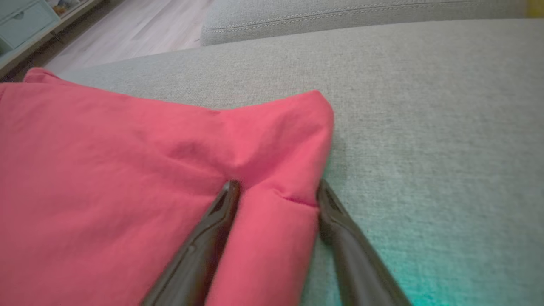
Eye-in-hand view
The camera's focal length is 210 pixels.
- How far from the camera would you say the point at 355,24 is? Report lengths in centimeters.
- Approximately 31.2 centimeters
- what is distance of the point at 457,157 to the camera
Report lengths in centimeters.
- Approximately 8.8 centimeters
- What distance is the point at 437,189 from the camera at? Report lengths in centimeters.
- Approximately 8.3 centimeters
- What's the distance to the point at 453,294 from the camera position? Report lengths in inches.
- Approximately 2.5 inches
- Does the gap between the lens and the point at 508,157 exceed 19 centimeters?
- Nope
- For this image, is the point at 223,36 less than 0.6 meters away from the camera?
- Yep
